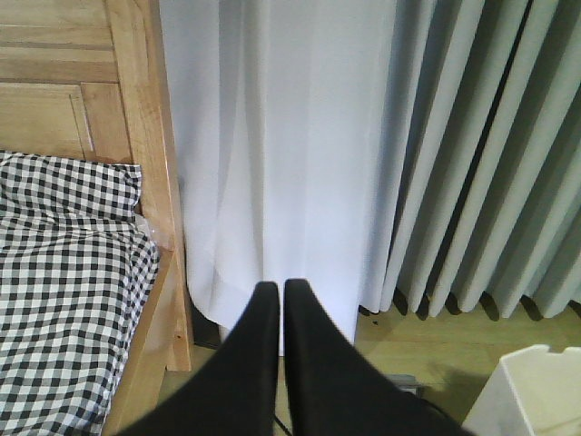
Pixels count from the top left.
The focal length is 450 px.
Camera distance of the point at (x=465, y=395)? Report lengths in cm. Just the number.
113.8
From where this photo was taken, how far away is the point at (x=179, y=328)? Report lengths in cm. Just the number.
104.8
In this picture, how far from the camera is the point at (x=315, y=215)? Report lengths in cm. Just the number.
97.0
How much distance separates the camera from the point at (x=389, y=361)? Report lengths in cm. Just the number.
121.4
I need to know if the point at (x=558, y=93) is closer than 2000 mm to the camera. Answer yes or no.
Yes.
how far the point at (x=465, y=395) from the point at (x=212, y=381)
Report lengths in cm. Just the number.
125.6
